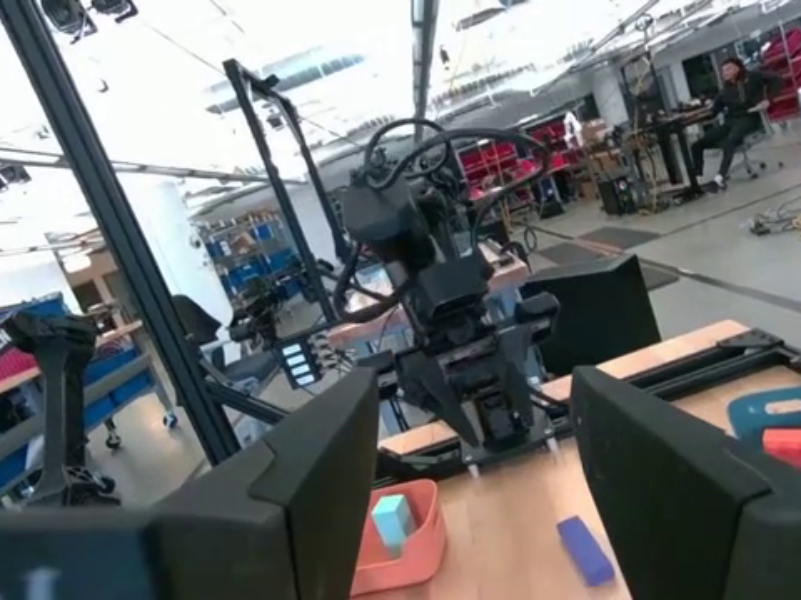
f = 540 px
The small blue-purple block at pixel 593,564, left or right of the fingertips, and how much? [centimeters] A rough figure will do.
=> Right 13 cm.
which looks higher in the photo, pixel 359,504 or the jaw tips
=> The jaw tips.
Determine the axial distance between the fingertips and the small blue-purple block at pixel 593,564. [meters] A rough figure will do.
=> 0.26 m.
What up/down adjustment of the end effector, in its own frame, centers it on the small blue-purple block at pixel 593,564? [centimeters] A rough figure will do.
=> Down 33 cm.
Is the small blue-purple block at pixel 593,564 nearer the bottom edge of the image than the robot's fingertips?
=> Yes.
